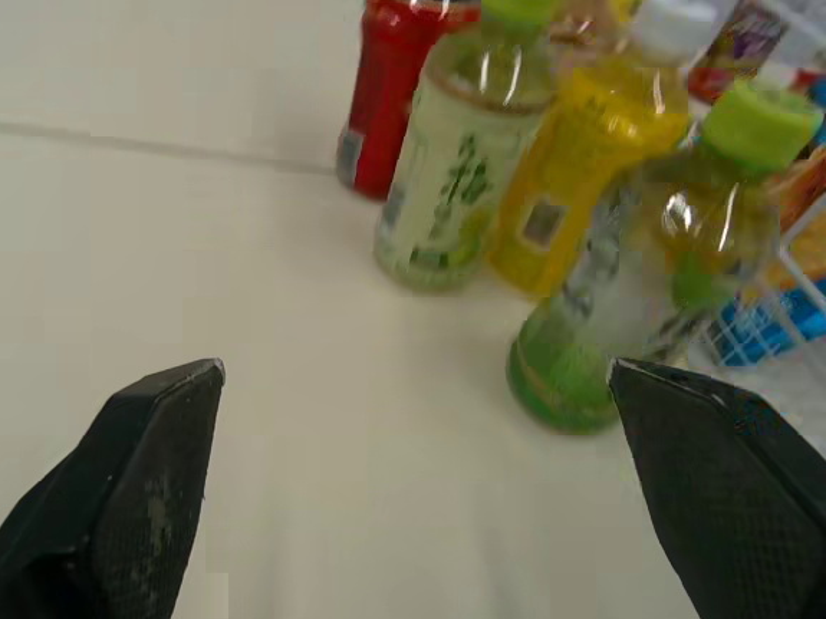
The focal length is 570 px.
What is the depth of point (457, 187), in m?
0.266
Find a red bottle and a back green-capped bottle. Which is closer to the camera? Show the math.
Red bottle: pixel (413, 10), depth ≈ 27.2 cm
Back green-capped bottle: pixel (486, 89), depth ≈ 23.2 cm
Compare the depths: 23.2 < 27.2
Closer to the camera: back green-capped bottle
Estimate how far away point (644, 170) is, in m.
0.203
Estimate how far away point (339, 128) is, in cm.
41.3
